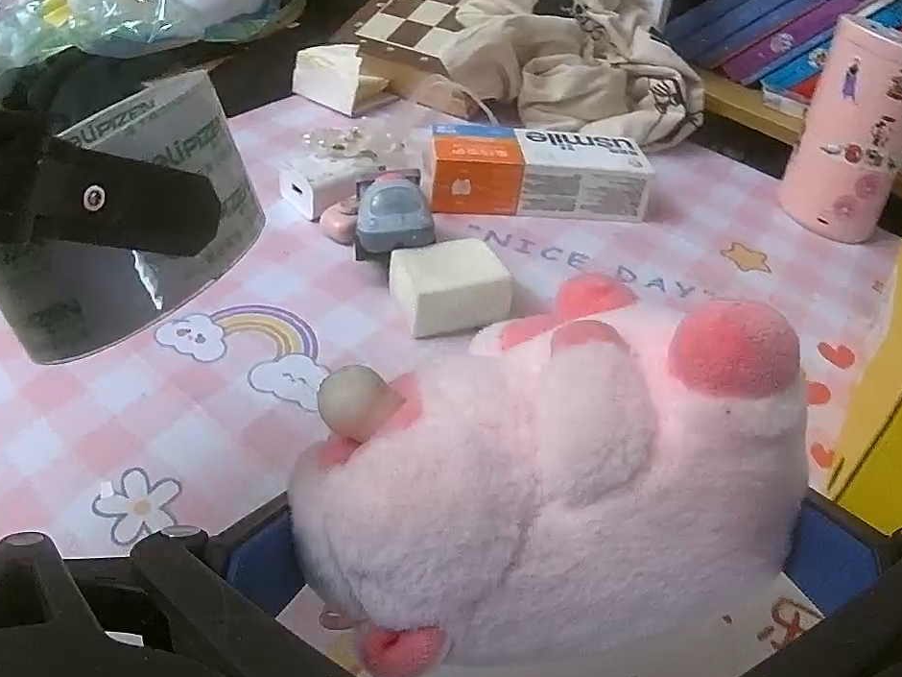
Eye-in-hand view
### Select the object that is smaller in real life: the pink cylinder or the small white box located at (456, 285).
The small white box

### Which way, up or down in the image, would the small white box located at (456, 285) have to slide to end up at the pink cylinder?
Up

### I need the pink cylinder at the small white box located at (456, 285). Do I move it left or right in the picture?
Left

